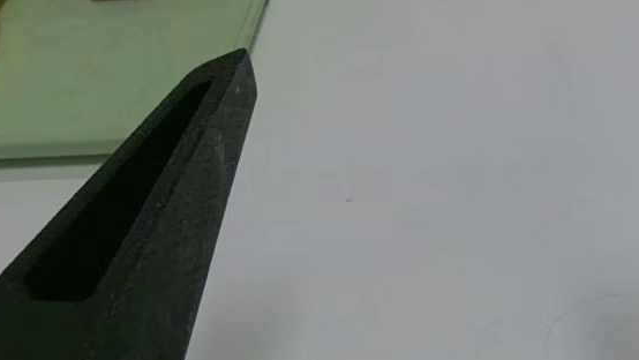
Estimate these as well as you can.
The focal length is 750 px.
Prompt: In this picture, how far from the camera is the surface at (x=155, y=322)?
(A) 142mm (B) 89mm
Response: B

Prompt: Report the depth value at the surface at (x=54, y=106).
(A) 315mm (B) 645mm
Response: A

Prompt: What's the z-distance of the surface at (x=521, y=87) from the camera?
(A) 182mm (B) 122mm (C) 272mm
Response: C

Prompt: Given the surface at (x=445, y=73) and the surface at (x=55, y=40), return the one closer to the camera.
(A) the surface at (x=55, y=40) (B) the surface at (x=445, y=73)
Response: B

